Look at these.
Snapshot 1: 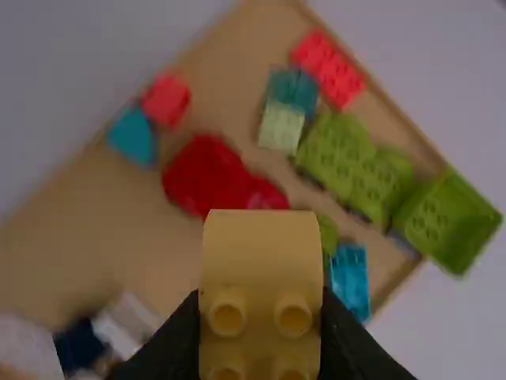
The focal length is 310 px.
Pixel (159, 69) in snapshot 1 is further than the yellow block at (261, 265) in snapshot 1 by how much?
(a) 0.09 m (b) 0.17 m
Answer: b
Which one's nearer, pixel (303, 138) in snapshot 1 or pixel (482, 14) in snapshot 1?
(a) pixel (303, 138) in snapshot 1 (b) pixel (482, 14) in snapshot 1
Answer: a
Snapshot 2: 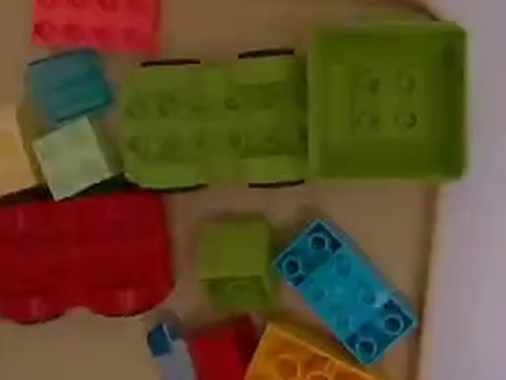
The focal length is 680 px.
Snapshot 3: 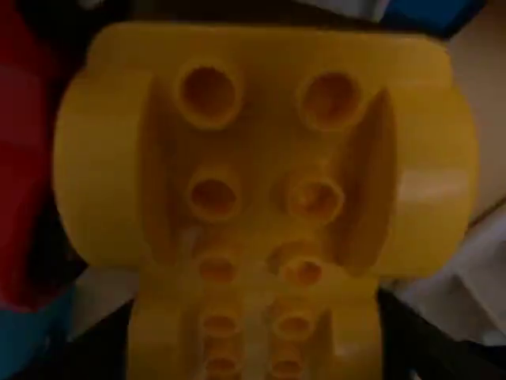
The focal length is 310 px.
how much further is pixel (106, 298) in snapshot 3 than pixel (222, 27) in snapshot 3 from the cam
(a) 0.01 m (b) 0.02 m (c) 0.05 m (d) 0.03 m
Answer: c
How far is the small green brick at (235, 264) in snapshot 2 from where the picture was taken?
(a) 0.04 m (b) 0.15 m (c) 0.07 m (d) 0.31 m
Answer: d
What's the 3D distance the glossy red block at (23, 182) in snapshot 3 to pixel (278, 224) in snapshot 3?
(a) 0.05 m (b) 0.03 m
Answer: a
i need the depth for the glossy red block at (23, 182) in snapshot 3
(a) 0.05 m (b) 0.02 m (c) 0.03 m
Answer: a
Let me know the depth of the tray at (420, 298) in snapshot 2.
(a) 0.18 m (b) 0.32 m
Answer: b
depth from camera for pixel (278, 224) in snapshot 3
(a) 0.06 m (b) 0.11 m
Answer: a
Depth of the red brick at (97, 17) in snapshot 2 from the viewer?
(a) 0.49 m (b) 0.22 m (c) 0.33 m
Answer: c
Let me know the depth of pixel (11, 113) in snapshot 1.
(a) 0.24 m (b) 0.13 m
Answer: a
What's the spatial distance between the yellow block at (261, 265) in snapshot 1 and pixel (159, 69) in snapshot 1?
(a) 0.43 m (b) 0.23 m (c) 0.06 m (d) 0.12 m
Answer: b
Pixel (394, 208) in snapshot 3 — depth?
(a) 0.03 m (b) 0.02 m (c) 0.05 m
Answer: c
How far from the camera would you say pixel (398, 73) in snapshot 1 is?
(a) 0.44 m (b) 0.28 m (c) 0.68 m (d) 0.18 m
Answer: b
